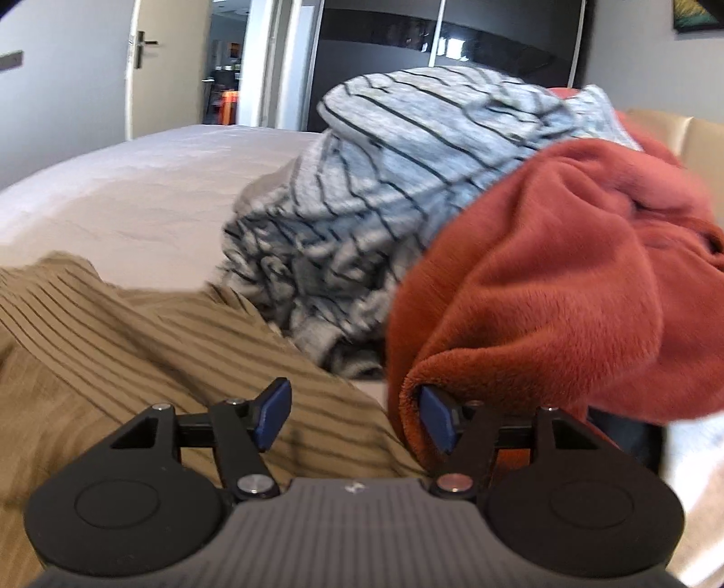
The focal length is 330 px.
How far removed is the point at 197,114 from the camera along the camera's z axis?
2.13m

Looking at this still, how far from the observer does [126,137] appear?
1556 millimetres

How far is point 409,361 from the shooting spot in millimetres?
200

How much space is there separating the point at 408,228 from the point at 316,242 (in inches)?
2.92

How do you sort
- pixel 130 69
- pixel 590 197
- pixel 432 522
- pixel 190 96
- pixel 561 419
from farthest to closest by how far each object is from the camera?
pixel 190 96 → pixel 130 69 → pixel 590 197 → pixel 561 419 → pixel 432 522

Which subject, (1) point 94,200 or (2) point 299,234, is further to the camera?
(1) point 94,200

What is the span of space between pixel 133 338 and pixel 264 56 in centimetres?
362.8

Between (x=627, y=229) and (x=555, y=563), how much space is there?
0.17m

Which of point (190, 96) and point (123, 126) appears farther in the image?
point (190, 96)

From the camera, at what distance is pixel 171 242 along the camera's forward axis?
40.5cm

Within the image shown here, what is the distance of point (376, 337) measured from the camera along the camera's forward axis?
10.32 inches

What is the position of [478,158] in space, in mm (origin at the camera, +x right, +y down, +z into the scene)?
(79, -96, 197)

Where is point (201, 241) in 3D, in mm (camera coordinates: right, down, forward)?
(-209, -84, 413)

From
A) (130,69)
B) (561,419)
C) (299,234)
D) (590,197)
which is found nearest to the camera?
(561,419)

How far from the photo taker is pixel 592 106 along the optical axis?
0.25 meters

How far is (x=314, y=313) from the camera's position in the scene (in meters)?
0.28

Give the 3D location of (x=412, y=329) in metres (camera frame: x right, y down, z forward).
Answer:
(0.033, 0.015, 0.205)

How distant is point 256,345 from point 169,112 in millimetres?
2436

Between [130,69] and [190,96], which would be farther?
[190,96]

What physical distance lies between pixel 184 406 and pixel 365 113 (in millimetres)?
246

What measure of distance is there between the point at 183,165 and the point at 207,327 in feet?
2.24

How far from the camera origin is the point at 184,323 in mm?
230

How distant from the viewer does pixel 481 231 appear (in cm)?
19.5
